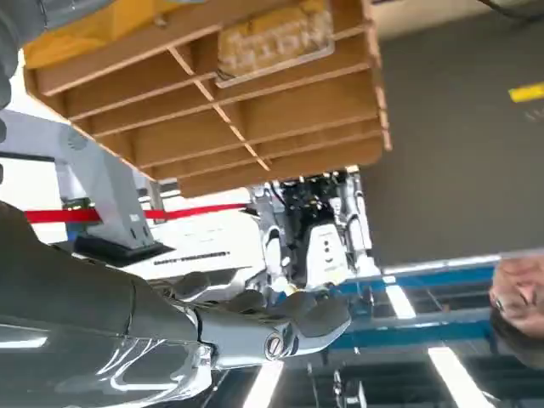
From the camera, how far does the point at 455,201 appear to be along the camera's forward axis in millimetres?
312

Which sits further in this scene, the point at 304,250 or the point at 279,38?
the point at 304,250

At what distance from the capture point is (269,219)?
85.10 inches

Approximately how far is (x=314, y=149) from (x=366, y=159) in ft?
0.140

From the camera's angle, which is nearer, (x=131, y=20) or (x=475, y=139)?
(x=131, y=20)

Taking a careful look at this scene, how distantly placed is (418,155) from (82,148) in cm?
140.0

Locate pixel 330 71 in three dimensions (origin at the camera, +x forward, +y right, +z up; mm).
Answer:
(217, 34, 77)

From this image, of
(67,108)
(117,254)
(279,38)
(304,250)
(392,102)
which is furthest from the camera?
(304,250)

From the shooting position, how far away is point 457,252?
29.8 cm

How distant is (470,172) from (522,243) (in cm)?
6.8

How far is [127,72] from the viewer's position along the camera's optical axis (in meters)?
0.237

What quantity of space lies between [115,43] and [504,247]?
0.306 metres

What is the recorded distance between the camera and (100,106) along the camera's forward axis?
0.791 feet

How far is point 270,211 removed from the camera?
218.7 centimetres

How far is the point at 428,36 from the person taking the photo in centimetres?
37.9

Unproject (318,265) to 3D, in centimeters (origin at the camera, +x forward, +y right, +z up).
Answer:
(213.5, 26.3, -35.5)

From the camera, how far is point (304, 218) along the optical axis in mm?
2216

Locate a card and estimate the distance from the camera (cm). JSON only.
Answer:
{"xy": [275, 40], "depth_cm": 16.4}
